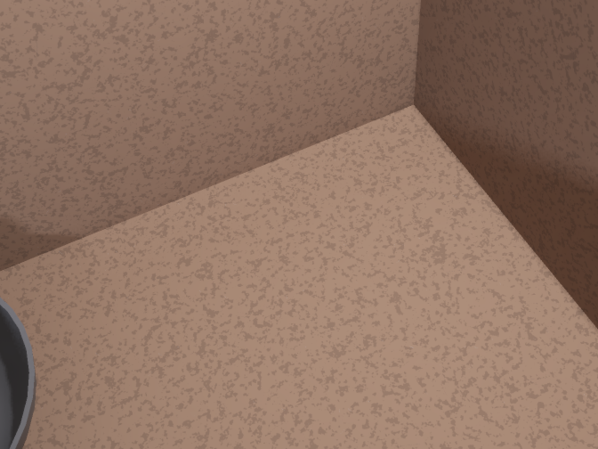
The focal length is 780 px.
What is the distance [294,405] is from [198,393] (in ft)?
0.196

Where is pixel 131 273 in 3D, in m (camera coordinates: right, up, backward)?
(-0.114, -0.034, -0.536)

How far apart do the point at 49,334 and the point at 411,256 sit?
0.243 meters

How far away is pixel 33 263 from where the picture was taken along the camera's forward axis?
547mm

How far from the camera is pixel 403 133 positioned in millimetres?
596

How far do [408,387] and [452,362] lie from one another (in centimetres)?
3.2

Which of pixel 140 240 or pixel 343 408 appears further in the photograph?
pixel 140 240

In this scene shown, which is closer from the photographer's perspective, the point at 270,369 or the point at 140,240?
the point at 270,369

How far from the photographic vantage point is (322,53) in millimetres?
529

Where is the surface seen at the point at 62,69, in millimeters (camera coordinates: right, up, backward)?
(-134, 88, -449)

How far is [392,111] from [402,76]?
3.5 cm

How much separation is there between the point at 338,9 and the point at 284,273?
17.7cm

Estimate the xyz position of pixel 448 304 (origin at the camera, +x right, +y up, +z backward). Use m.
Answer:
(0.097, -0.052, -0.505)

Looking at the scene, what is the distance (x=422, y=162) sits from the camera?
57.7 cm

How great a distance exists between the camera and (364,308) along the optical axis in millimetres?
507

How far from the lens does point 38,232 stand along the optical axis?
1.754 ft

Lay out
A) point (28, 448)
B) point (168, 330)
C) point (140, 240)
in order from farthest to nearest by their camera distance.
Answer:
point (140, 240) → point (168, 330) → point (28, 448)

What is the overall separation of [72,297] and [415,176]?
254 millimetres

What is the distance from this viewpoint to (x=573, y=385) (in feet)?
1.527

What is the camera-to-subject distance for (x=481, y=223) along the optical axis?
1.775 feet

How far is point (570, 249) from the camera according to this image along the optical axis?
479 millimetres

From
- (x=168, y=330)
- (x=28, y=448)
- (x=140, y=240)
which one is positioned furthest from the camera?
(x=140, y=240)
